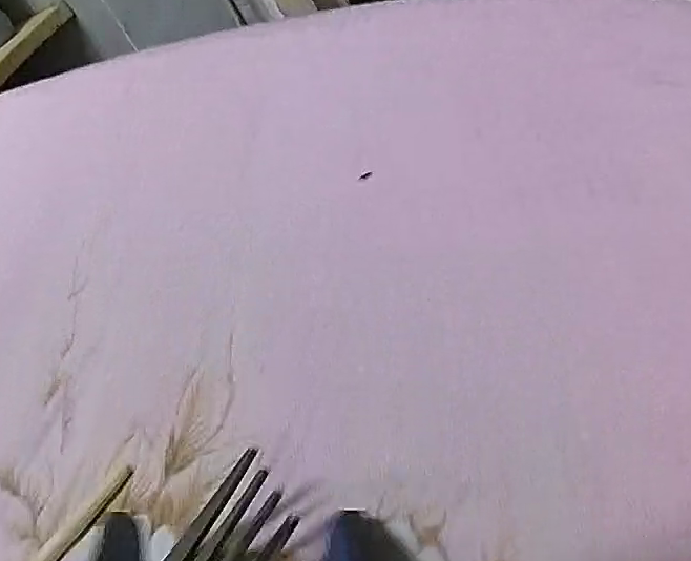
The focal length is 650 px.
Along the viewing direction, how far away is the spot at pixel 228,441? (in centimeters) No need to be exact. Reply in plain English.
=> The estimated depth of the spot at pixel 228,441 from the camera is 14 centimetres.
depth from camera for the spot at pixel 654,359
(in centimeters) No need to be exact. Reply in plain English.
=> The spot at pixel 654,359 has a depth from the camera of 12 centimetres.
Which of the spot at pixel 540,300 or the spot at pixel 296,159 is the shorter distance from the camera? Reply in plain English.
=> In the comparison between the spot at pixel 540,300 and the spot at pixel 296,159, the closer to the camera is the spot at pixel 540,300.
I'd like the distance from the camera to the spot at pixel 466,188. (in centimeters) No need to be exact. Reply in plain English.
=> The camera's distance to the spot at pixel 466,188 comes out to 16 centimetres.
Less than 22 centimetres between the lens and the spot at pixel 292,355?
=> yes
Distance of the spot at pixel 456,287 from the lens? (in centimeters) No need to be exact. Reply in plain English.
=> The spot at pixel 456,287 has a depth from the camera of 15 centimetres.
